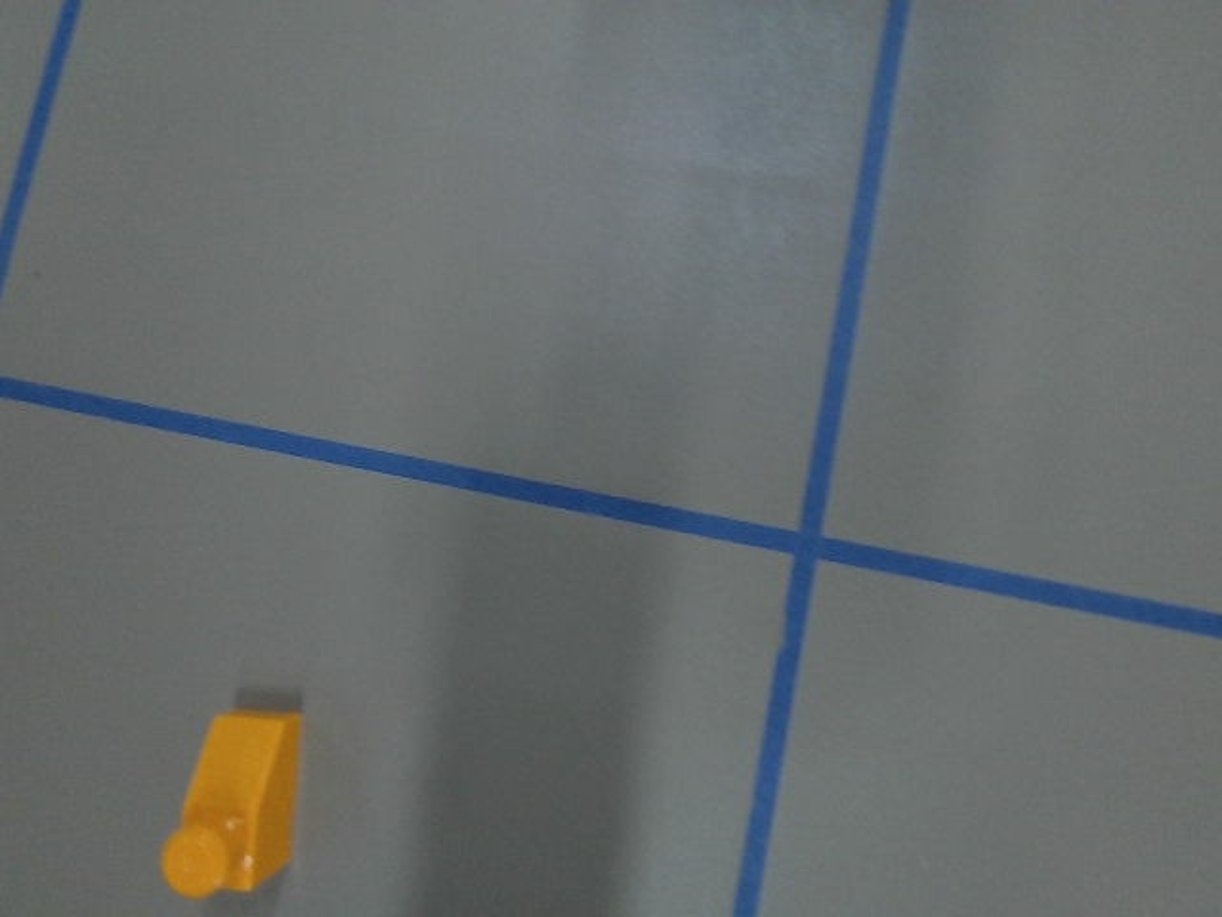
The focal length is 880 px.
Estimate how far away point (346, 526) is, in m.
0.398
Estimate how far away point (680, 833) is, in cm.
37.3
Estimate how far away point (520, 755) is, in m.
0.382
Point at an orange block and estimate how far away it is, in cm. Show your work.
Position in the image: (231, 841)
Endpoints: (186, 800), (295, 809)
Size in pixels = sqrt((295 - 186)^2 + (809 - 800)^2) = 109 px
True size ≈ 4.6 cm
Depth = focal length * true size / size in pixels = 880 * 4.6 / 109 = 37.1 cm
